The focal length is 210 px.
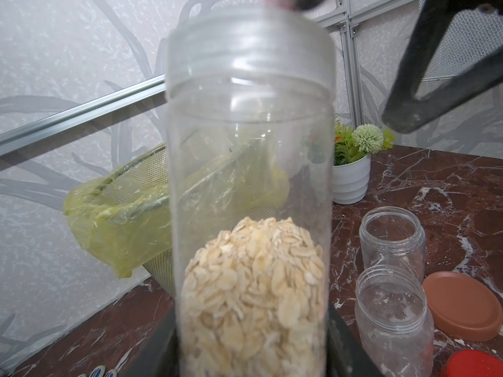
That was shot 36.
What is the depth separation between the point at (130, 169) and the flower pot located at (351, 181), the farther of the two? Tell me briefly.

Depth difference is 100 mm.

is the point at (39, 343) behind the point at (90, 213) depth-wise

Yep.

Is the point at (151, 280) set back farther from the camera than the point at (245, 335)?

Yep.

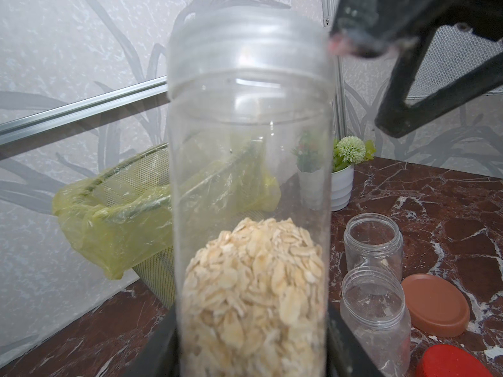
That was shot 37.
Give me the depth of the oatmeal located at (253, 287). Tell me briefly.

Close to 55 mm.

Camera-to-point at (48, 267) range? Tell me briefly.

That's 503 mm.

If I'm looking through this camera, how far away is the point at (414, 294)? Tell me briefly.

That's 320 mm.

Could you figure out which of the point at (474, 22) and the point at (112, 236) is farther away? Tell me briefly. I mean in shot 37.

The point at (112, 236) is the farther one.

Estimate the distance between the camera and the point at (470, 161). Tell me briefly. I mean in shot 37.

Somewhere near 553 mm.

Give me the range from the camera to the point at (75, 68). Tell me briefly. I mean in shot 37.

The depth is 442 mm.

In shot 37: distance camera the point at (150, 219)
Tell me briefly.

Roughly 200 mm from the viewpoint.

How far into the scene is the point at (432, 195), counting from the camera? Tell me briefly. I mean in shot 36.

Roughly 457 mm from the viewpoint.

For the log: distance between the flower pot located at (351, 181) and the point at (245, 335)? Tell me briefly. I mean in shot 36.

Looks like 488 mm.

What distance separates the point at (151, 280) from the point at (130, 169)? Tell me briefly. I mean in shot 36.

Looks like 317 mm.

